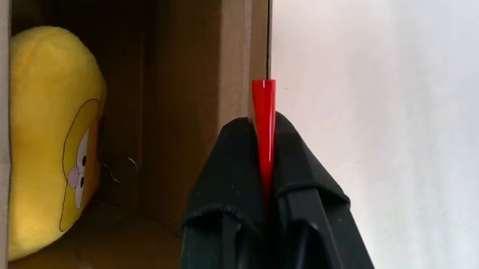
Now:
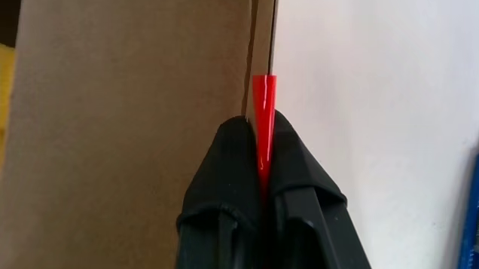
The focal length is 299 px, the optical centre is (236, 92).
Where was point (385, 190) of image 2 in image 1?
[427, 193]
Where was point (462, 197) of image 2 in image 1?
out of view
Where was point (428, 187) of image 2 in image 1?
[477, 193]
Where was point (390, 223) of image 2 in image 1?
[430, 228]
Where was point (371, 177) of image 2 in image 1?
[411, 179]
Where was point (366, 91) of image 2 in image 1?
[409, 89]
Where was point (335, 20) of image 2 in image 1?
[377, 14]
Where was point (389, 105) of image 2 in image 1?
[435, 105]
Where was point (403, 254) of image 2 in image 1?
[444, 261]
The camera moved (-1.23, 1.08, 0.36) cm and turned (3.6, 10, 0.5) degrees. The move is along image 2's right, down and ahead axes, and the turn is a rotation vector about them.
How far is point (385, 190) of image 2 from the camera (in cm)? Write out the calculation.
In image 1: (427, 193)
Lens distortion: small
With the camera's turn undone = (427, 193) rotated by (-3.6, -10, -0.5) degrees = (364, 203)
Parallax in x = 364 - 385 = -21 px
Pixels from centre = 364 - 236 = 128 px
Depth = (focal length * move right - pixels from centre * move ahead) / parallax = (299 * (-1.23) - 128 * 0.36) / (-21) = (-367.77 - 46.08) / (-21) = -413.85 / (-21) = 19.7 cm
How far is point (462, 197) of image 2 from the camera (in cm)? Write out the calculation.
In image 1: out of view, so can't triangulate
Depth by eye ≈ 20.4 cm
